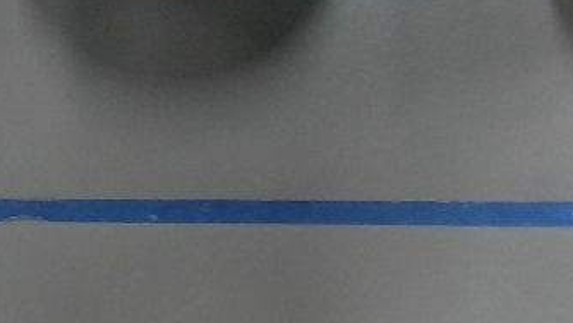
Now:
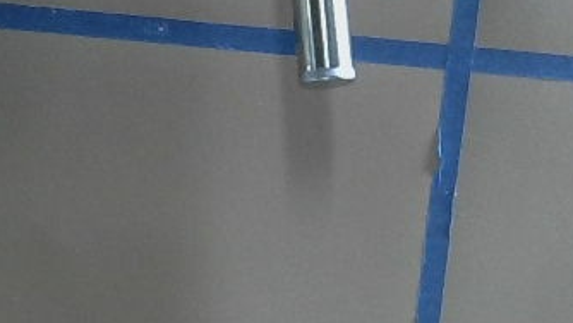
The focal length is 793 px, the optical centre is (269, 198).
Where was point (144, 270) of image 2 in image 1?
out of view
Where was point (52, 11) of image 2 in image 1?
[463, 204]
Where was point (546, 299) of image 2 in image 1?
out of view
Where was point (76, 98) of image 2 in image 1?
[492, 289]
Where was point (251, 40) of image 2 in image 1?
out of view
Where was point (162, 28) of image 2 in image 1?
out of view
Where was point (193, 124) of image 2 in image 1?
out of view
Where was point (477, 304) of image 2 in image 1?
out of view
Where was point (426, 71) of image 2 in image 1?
out of view
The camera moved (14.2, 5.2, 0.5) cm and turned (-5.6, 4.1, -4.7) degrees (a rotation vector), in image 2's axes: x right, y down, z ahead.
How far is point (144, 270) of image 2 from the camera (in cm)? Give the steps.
Match in image 1: out of view, so can't triangulate
Depth: about 32.8 cm
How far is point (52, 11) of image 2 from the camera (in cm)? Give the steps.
Match in image 1: (463, 204)
Lens distortion: small
Without the rotation = (463, 204) rotated by (5.6, -4.1, 4.7) degrees = (406, 140)
Parallax in x = 406 - 52 = 354 px
Pixels from centre = 406 - 269 = 137 px
Depth = (focal length * move right - pixels from centre * move ahead) / parallax = (793 * 14.2 - 137 * 0.5) / 354 = (11260.6 - 68.5) / 354 = 11192.1 / 354 = 31.6 cm
